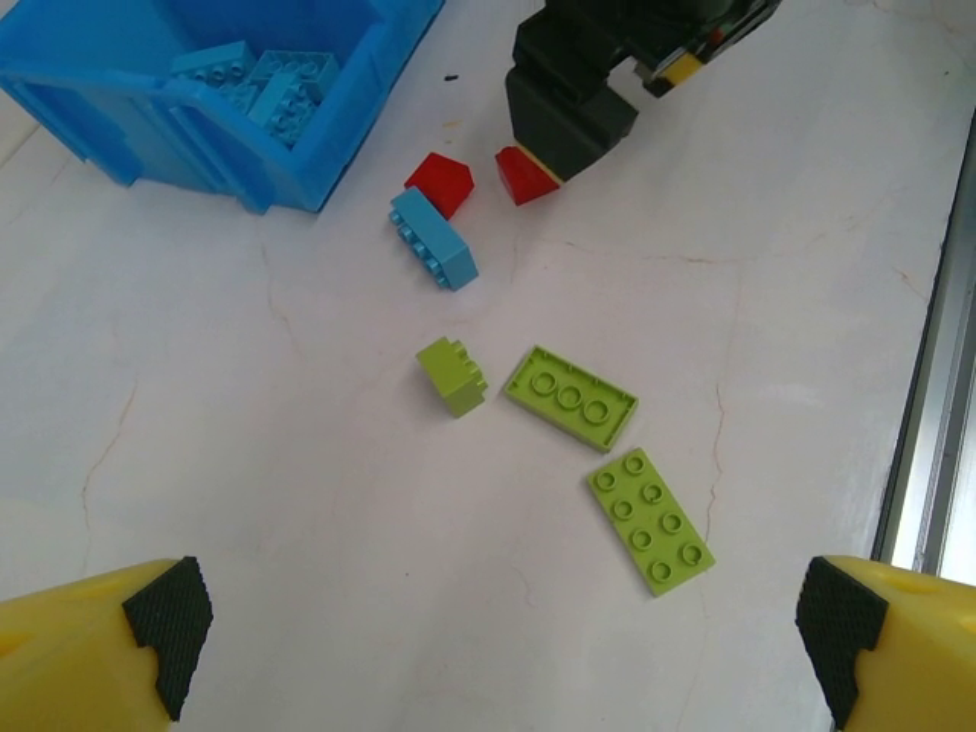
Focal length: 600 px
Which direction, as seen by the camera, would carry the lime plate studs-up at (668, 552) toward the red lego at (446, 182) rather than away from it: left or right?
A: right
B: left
B

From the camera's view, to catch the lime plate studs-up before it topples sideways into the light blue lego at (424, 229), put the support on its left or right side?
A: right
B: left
B

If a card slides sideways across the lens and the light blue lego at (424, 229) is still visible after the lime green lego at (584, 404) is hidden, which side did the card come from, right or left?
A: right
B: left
A

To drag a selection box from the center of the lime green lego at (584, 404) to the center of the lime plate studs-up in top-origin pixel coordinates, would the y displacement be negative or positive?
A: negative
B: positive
B

